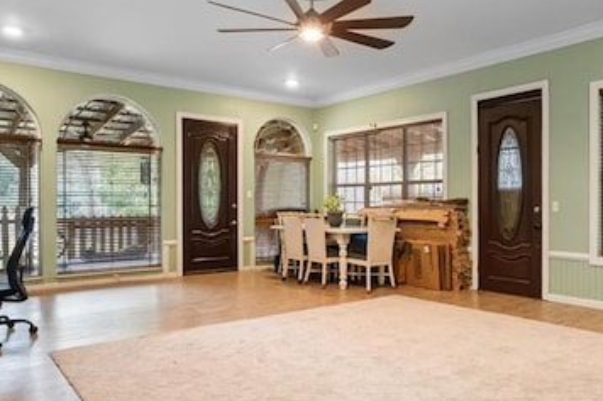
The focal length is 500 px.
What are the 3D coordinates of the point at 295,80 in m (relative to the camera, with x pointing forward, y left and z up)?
(7.31, 0.04, 1.71)

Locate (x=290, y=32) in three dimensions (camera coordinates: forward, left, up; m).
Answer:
(5.24, 0.08, 1.70)

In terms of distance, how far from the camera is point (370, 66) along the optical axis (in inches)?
255

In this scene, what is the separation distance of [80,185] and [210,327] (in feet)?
12.1

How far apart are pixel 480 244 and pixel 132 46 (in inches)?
180

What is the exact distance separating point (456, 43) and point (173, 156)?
13.7ft

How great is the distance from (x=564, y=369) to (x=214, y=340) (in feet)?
8.01

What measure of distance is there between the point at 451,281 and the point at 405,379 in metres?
3.13

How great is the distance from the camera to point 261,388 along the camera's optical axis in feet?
9.25

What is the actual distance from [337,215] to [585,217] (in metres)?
2.89

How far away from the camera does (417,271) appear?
20.0 feet

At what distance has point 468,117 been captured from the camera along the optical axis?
19.6 feet

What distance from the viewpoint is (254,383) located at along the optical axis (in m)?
2.90

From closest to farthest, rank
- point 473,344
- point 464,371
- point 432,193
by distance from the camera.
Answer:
point 464,371 → point 473,344 → point 432,193

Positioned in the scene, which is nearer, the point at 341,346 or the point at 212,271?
the point at 341,346

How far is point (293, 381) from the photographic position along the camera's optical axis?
290cm

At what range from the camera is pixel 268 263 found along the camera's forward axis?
830 cm

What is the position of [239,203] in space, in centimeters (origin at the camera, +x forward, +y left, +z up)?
(795, 89, -6)

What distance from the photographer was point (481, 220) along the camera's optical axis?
5.75m

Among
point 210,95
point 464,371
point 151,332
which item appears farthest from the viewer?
point 210,95

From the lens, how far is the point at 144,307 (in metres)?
5.25

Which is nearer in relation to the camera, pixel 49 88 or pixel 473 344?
pixel 473 344
